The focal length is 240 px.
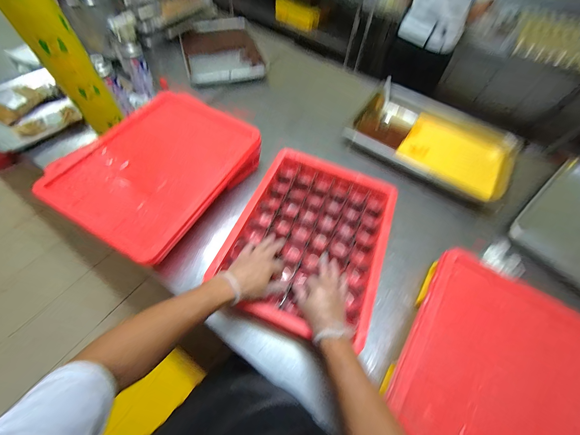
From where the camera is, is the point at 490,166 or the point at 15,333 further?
the point at 15,333

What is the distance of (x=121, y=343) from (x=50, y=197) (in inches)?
18.13

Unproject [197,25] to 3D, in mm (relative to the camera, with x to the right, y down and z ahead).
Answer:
(-451, -934, 1187)

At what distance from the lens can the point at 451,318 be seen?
504mm

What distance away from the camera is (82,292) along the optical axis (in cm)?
156.4

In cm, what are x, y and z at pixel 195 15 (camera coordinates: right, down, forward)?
(-45.3, -96.3, 116.1)

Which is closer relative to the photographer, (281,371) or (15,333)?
(281,371)

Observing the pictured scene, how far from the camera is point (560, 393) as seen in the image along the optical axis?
0.450m

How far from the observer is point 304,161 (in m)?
0.732

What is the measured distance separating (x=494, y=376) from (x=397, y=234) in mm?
357

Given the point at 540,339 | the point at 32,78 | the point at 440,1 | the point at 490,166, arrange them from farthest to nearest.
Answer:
the point at 440,1, the point at 32,78, the point at 490,166, the point at 540,339

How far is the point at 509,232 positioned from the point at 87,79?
1.260 m

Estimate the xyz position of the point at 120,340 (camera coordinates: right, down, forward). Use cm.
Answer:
(-24.9, 18.1, 35.7)

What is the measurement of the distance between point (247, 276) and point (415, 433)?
386mm

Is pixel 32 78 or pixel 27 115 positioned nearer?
pixel 27 115

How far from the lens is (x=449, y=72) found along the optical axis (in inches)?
85.83

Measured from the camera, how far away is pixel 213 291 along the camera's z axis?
41.6 centimetres

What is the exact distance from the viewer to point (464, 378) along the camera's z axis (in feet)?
1.493

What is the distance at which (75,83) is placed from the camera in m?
0.639

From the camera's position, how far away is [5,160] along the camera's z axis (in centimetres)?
172.6

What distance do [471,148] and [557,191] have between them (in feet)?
0.943

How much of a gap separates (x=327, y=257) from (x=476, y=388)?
0.358m

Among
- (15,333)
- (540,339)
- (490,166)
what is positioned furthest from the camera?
(15,333)
